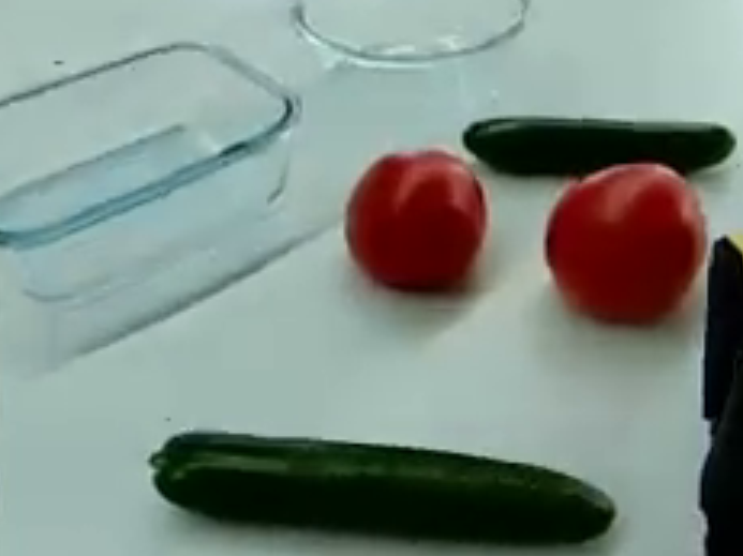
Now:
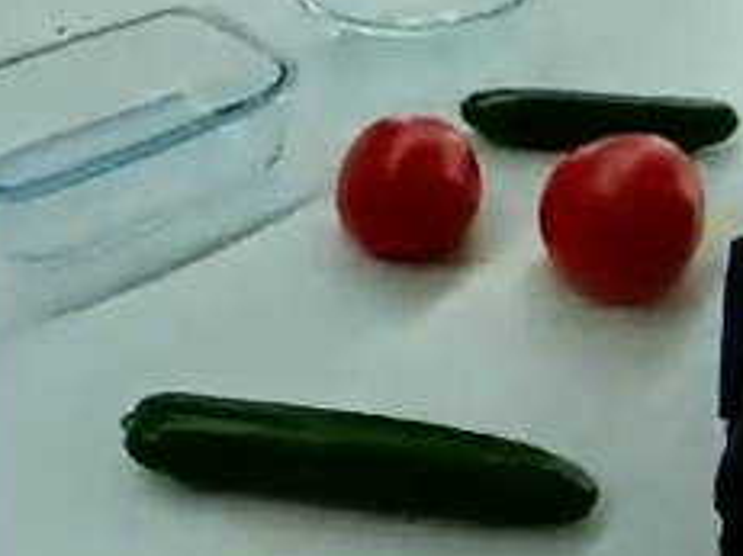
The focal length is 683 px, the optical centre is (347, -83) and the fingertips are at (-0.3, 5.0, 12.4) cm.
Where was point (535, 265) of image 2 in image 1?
[542, 292]
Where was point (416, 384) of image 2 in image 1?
[429, 413]
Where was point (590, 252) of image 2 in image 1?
[596, 278]
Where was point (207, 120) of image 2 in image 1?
[213, 160]
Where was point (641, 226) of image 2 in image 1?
[646, 253]
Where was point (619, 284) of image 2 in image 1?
[624, 308]
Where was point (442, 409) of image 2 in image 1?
[456, 438]
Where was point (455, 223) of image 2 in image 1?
[461, 253]
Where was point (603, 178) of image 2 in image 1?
[608, 207]
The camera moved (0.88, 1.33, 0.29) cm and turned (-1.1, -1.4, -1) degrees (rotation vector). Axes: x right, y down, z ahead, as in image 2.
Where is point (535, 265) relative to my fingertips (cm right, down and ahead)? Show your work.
In image 1: (542, 292)
Lens distortion: too large to triangulate
Estimated depth: about 28.4 cm
Right of the camera: about 8.9 cm
Down from the camera: about 16.5 cm
Offset = (right, down, depth) - fingertips = (8.9, 16.5, 28.4) - (-0.3, 5.0, 12.4) = (9.2, 11.5, 16.0) cm
Would closing now pinch that exact spot? no
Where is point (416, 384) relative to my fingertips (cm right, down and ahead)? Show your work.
In image 1: (429, 413)
Lens distortion: too large to triangulate
Estimated depth: about 22.5 cm
Right of the camera: about 2.7 cm
Down from the camera: about 18.7 cm
Offset = (right, down, depth) - fingertips = (2.7, 18.7, 22.5) - (-0.3, 5.0, 12.4) = (3.0, 13.7, 10.1) cm
Would closing now pinch that exact spot? no
